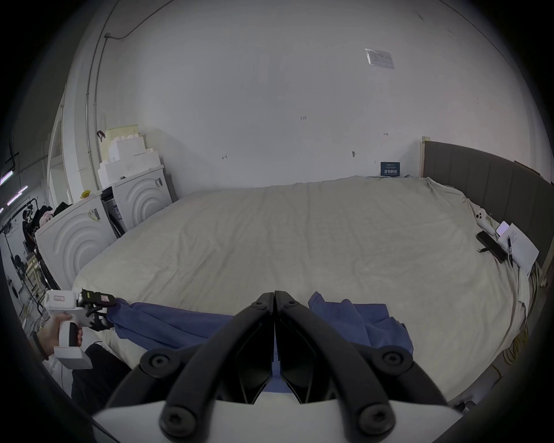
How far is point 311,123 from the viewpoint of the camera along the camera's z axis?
1.000 meters

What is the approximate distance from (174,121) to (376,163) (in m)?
1.729

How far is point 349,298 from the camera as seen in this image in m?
0.283

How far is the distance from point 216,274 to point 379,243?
0.454 metres

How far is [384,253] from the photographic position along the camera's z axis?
36.8cm

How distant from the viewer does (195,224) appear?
69.4 centimetres

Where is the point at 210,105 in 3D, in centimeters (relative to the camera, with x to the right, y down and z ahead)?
(-52.7, -92.0, 101.0)

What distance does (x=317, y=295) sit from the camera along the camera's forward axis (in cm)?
29.4

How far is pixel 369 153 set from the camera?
1.015 metres

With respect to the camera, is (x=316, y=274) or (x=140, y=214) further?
(x=140, y=214)

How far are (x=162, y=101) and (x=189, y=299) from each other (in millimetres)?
1692

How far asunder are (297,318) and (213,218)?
716 mm

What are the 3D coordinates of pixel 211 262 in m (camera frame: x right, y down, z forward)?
(-0.189, 0.116, 0.442)

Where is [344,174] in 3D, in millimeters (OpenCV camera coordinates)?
(500, -349, 1122)

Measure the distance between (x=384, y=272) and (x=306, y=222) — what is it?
0.316 meters

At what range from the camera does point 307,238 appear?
484mm

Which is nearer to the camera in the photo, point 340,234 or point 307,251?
point 307,251

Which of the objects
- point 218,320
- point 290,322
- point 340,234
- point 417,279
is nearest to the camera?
point 290,322

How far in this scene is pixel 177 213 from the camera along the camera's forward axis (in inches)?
34.54

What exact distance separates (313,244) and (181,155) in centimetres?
140.6

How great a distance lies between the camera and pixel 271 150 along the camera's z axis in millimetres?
1130

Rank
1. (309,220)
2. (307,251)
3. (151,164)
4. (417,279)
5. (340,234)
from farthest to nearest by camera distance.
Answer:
(151,164) > (309,220) > (340,234) > (307,251) > (417,279)

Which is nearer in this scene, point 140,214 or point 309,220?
point 309,220
